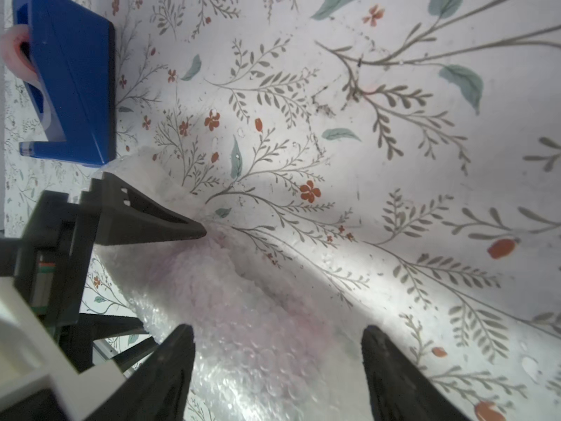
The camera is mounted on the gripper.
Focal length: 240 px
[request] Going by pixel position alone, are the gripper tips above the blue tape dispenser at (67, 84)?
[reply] No.
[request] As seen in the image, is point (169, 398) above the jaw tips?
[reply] No.
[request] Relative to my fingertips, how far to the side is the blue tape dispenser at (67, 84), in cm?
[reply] The sideways correction needed to align the end effector with the blue tape dispenser at (67, 84) is 21.2 centimetres left.
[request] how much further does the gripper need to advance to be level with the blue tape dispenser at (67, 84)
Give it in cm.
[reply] Along the tool axis, the blue tape dispenser at (67, 84) sits beyond the tool tip by 19.5 centimetres.
